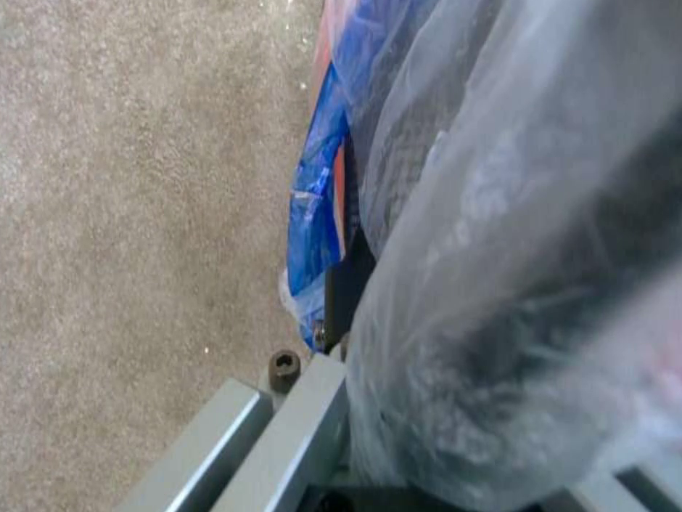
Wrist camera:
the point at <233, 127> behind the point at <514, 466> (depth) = 28 cm
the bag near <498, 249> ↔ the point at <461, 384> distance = 2 cm
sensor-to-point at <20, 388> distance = 28 cm
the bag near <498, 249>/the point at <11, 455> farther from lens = The point at <11, 455>
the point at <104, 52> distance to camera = 31 cm
